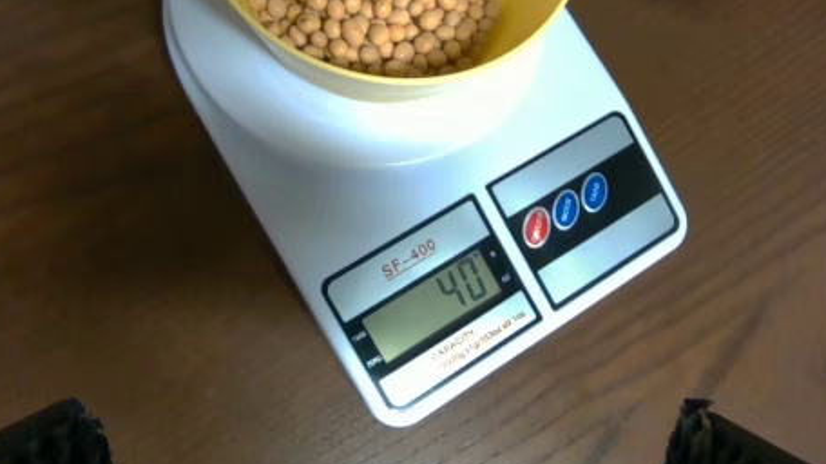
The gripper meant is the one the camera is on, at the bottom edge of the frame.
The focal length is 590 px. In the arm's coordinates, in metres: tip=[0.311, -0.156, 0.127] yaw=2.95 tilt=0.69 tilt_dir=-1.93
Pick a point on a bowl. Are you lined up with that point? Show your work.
Bowl: pixel (542, 19)
Going straight down, the gripper lands at: (339, 400)
Offset right in the picture ≈ 0.051 m
Offset up in the picture ≈ 0.114 m
Picture right, in the arm's axes = (cos(yaw), sin(yaw)) = (cos(2.95), sin(2.95)) = (-0.982, 0.190)
Picture up, in the arm's axes = (-sin(yaw), cos(yaw)) = (-0.190, -0.982)
Move = offset right * picture right + offset up * picture up = 0.051 * (-0.982, 0.190) + 0.114 * (-0.190, -0.982) = (-0.072, -0.102) m
Goal = tip + move = (0.311, -0.156) + (-0.072, -0.102) = (0.239, -0.258) m
Length of the move = sqrt((-0.072)^2 + (-0.102)^2) = 0.125 m
Lined up (within 0.02 m)? 0.125 >= 0.02, so no
